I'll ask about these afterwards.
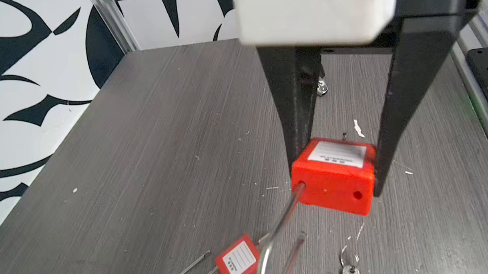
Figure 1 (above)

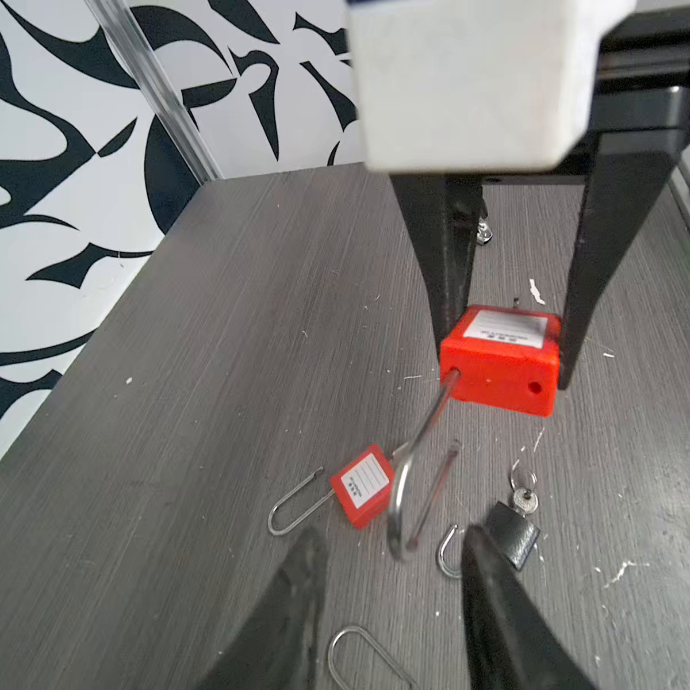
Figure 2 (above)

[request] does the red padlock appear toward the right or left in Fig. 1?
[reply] Right
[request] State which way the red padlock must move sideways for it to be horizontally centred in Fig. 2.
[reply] Left
